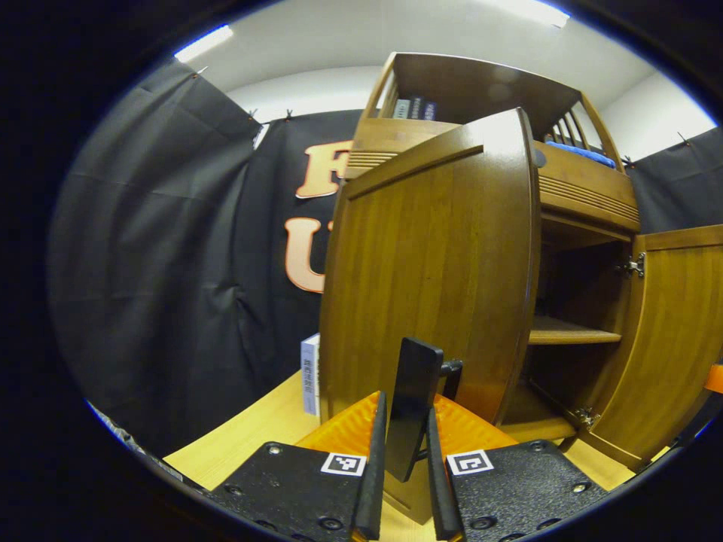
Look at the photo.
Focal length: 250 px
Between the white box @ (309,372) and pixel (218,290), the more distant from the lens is pixel (218,290).
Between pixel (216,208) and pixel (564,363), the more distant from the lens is pixel (216,208).
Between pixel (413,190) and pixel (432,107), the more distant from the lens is pixel (432,107).
